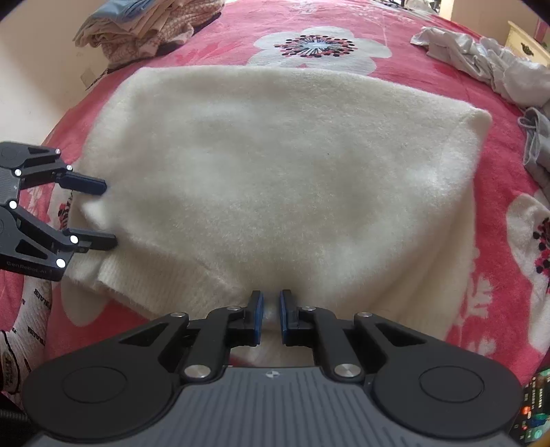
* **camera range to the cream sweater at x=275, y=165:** 178 mm.
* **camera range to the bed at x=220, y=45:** 376 mm.
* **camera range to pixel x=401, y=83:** 274 mm.
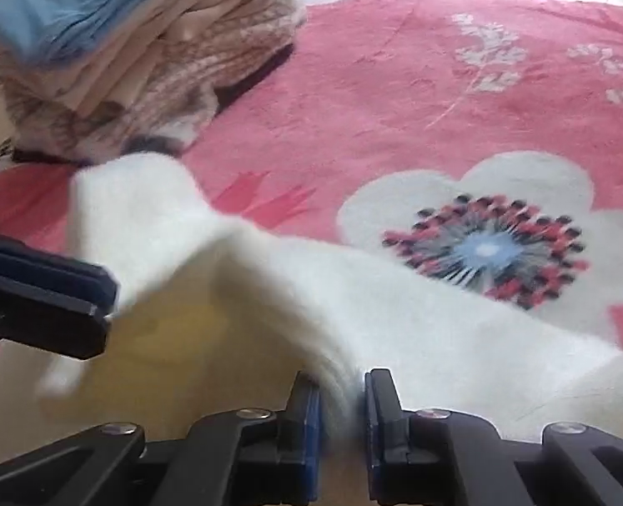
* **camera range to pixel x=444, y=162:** 464 mm.
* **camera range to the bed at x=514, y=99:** 509 mm.
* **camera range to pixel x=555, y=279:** 357 mm.
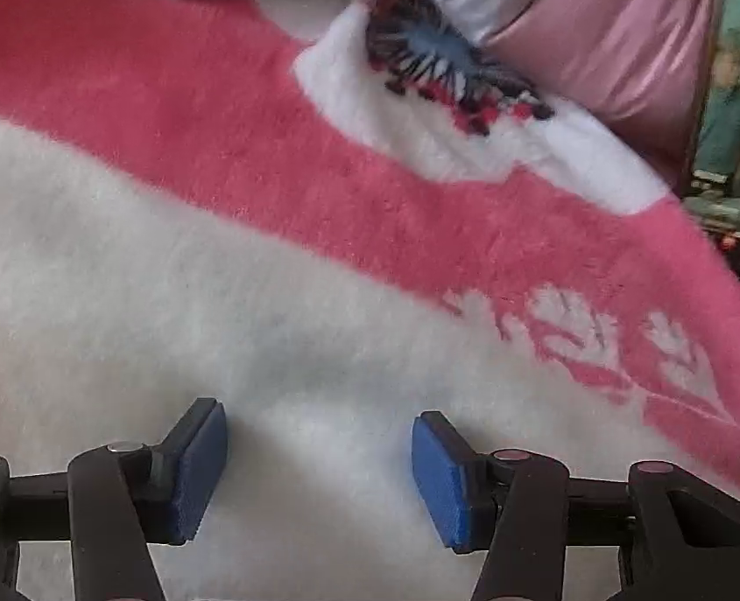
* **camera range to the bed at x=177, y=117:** 197 mm.
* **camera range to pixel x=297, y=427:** 143 mm.
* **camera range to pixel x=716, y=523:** 80 mm.
